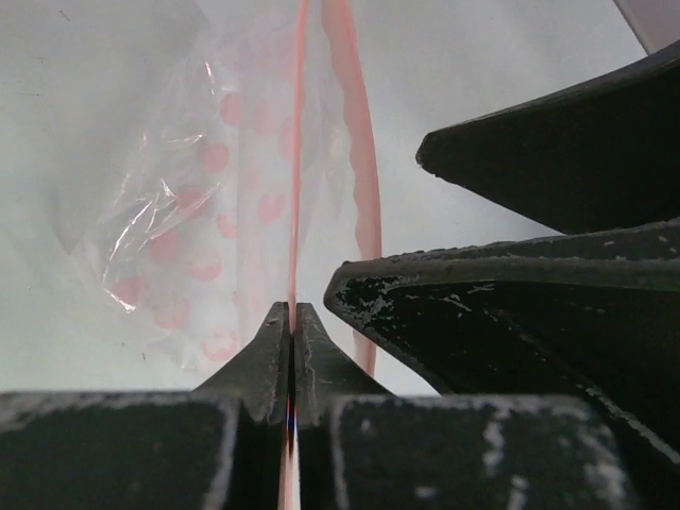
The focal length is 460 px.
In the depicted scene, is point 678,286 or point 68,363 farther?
point 68,363

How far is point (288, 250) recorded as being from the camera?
0.372 meters

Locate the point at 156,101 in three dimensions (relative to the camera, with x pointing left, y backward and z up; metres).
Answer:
(0.145, -0.349, 0.121)

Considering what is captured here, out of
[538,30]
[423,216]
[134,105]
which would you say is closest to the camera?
[134,105]

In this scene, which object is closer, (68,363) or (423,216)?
(68,363)

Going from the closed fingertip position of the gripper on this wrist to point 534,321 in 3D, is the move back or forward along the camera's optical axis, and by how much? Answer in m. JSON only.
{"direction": "back", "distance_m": 0.063}

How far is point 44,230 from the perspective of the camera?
315 millimetres

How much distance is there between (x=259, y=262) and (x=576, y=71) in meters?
0.379

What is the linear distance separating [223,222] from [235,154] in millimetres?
57

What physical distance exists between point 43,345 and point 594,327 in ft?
1.141

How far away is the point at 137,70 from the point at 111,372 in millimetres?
233

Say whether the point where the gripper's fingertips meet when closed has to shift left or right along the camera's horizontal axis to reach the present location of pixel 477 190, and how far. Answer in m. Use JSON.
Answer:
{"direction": "right", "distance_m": 0.066}

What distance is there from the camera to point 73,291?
1.046 feet

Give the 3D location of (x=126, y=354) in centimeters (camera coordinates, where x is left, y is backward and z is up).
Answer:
(15.9, -32.7, -7.4)

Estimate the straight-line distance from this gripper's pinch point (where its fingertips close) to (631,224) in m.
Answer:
0.119

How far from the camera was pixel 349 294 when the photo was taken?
0.102m

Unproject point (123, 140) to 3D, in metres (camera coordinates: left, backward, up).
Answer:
(0.167, -0.338, 0.088)

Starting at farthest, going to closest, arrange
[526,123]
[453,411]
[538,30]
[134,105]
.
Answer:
[538,30] → [134,105] → [526,123] → [453,411]

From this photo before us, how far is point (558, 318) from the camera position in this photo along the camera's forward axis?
82 millimetres

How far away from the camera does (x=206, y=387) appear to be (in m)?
0.081

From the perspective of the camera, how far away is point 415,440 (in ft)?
0.107

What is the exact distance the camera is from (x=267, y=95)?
0.378 meters

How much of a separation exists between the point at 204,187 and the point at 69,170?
0.328 feet

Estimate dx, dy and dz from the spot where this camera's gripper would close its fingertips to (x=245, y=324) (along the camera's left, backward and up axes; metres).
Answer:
(0.060, -0.210, -0.036)

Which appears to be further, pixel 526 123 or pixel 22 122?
pixel 22 122

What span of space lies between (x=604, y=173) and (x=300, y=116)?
27.1 cm

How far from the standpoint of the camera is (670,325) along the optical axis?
0.073 metres
